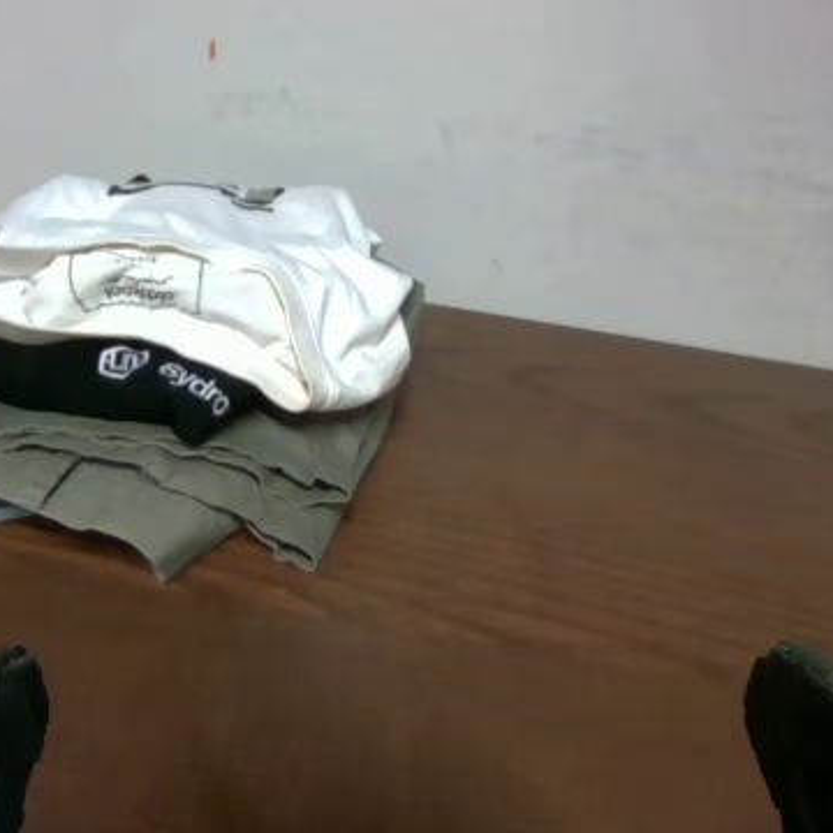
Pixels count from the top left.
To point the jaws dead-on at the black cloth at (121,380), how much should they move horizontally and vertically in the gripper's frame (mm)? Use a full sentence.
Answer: To line the gripper up with the black cloth at (121,380) in its own frame, it should move 124 millimetres to the left and 59 millimetres down.
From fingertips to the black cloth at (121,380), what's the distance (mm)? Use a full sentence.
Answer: The black cloth at (121,380) lies roughly 271 millimetres from the fingertips.
